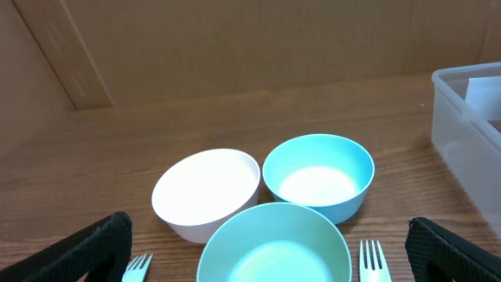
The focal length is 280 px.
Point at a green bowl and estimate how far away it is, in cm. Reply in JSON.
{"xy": [279, 243], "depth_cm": 27.3}
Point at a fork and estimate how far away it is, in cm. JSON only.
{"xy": [373, 268], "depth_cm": 24.5}
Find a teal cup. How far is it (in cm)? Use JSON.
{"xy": [319, 165], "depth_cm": 37.0}
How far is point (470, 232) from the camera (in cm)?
26.4
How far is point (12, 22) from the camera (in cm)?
54.5
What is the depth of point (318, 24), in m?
0.54
